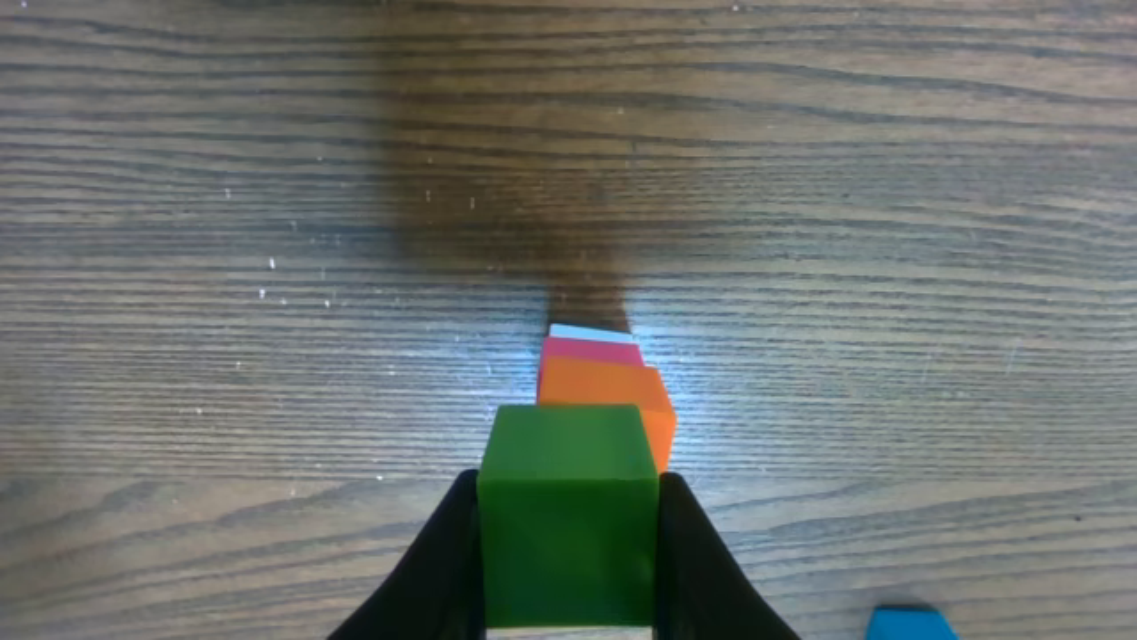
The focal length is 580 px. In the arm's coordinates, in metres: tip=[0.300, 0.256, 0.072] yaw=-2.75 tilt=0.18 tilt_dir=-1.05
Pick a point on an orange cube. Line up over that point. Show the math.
Orange cube: at (578, 381)
Going straight down, the gripper lands at: (567, 504)
Gap right in the image ≈ 0.001 m
Gap up in the image ≈ 0.007 m
Image right, in the arm's axes = (cos(yaw), sin(yaw)) = (cos(-2.75), sin(-2.75)) = (-0.924, -0.382)
Image up, in the arm's axes = (-sin(yaw), cos(yaw)) = (0.382, -0.924)
Move = gap right × image right + gap up × image up = 0.001 × (-0.924, -0.382) + 0.007 × (0.382, -0.924) = (0.002, -0.007) m
Goal = tip + move = (0.300, 0.256) + (0.002, -0.007) = (0.302, 0.249) m
Length of the move = √(0.002² + (-0.007)²) = 0.007 m
Lined up to begin with (within 0.02 m)? 0.007 < 0.02, so yes
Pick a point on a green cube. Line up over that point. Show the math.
Green cube: at (571, 477)
Going straight down, the gripper lands at: (567, 504)
Gap right in the image ≈ 0.001 m
Gap up in the image ≈ 0.013 m
Image right, in the arm's axes = (cos(yaw), sin(yaw)) = (cos(-2.75), sin(-2.75)) = (-0.924, -0.382)
Image up, in the arm's axes = (-sin(yaw), cos(yaw)) = (0.382, -0.924)
Move = gap right × image right + gap up × image up = 0.001 × (-0.924, -0.382) + 0.013 × (0.382, -0.924) = (0.004, -0.012) m
Goal = tip + move = (0.300, 0.256) + (0.004, -0.012) = (0.304, 0.244) m
Length of the move = √(0.004² + (-0.012)²) = 0.013 m
Lined up to begin with (within 0.02 m)? 0.013 < 0.02, so yes
